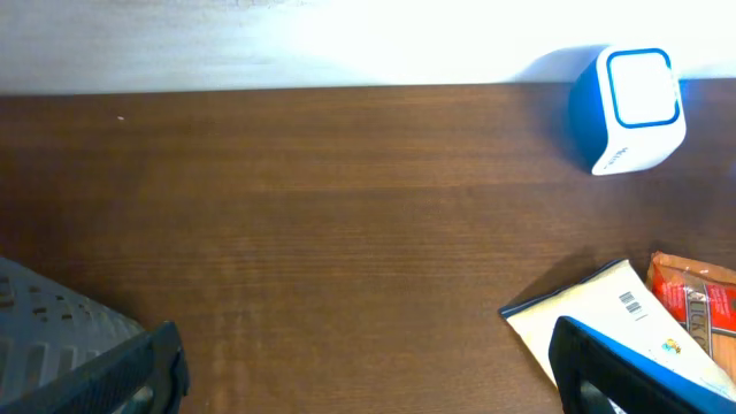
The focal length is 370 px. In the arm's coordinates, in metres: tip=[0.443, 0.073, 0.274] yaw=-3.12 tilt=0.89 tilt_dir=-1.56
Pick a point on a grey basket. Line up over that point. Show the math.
Grey basket: at (60, 328)
Where the gripper would land: (364, 370)
Offset right in the image ≈ -0.181 m
Offset up in the image ≈ 0.018 m
Image right, in the arm's axes = (cos(yaw), sin(yaw)) = (cos(-3.12), sin(-3.12)) = (-1.000, -0.022)
Image up, in the arm's axes = (-sin(yaw), cos(yaw)) = (0.022, -1.000)
Move = offset right × image right + offset up × image up = -0.181 × (-1.000, -0.022) + 0.018 × (0.022, -1.000) = (0.181, -0.014) m
New position = tip + move = (0.443, 0.073) + (0.181, -0.014) = (0.624, 0.059) m
Length of the move = √(0.181² + (-0.014)²) = 0.182 m
Lined up before the move (within 0.02 m)? 0.182 ≥ 0.02, so no
